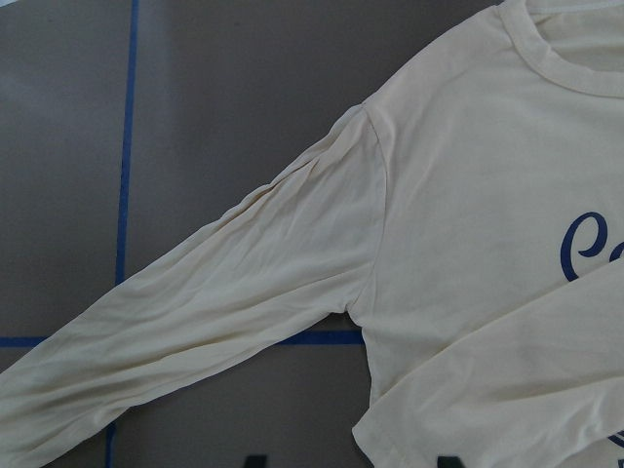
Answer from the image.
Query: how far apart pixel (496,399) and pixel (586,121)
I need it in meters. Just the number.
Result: 0.192
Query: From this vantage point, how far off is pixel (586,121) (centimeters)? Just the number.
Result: 30.0
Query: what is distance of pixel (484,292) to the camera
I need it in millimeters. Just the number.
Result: 300
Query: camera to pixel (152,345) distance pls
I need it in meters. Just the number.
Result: 0.380
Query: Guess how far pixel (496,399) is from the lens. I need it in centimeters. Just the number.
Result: 28.6
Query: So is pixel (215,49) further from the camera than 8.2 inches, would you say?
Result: Yes
